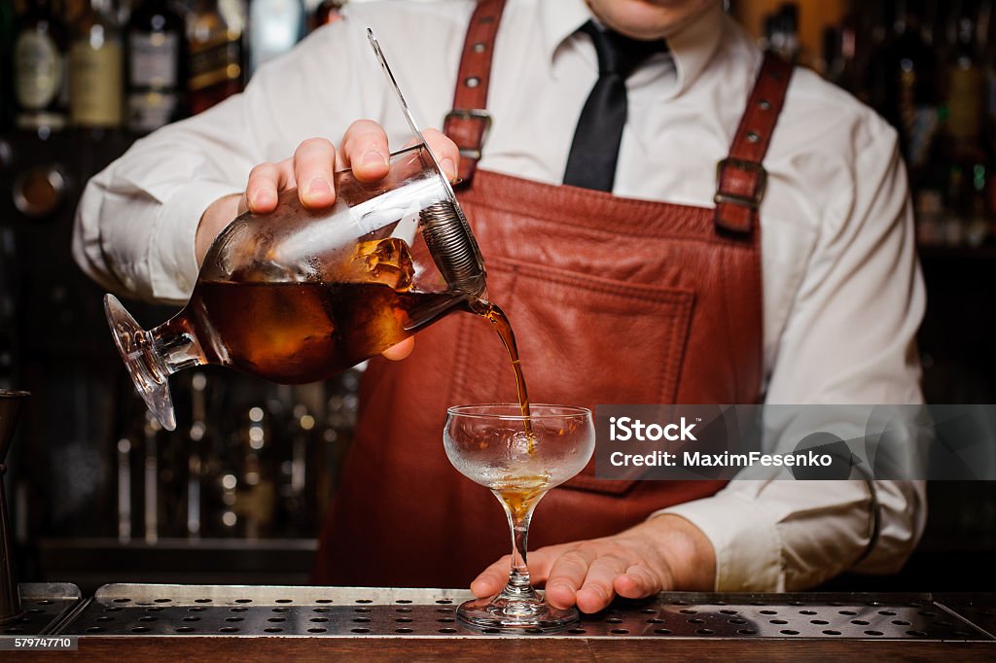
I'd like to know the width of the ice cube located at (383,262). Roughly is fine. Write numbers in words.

four centimetres

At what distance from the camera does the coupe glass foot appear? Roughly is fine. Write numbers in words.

one hundred six centimetres

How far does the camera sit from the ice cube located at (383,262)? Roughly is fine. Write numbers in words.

one hundred centimetres

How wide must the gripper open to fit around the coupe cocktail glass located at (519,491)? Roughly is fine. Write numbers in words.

eight centimetres

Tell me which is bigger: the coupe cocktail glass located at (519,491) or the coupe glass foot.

the coupe cocktail glass

